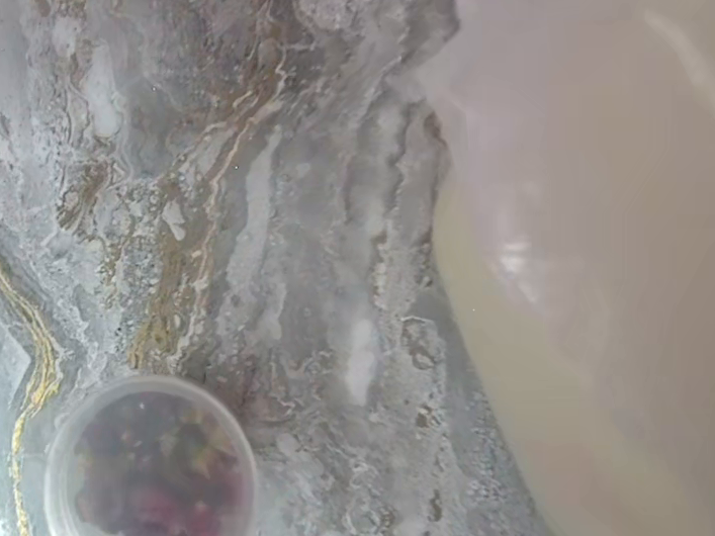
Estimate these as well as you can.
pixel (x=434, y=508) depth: 29.2 cm
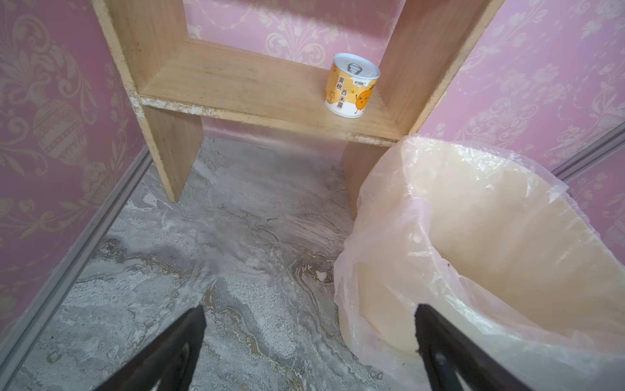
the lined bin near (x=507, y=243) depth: 29.6 cm
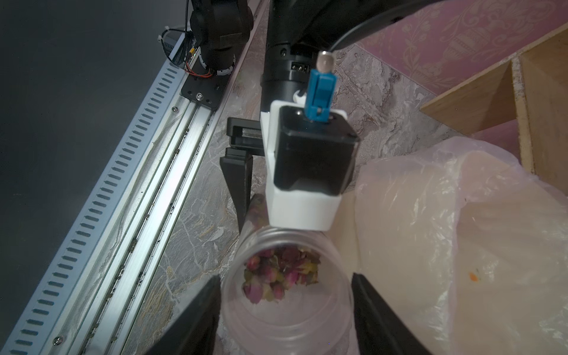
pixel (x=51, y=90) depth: 32.1 cm
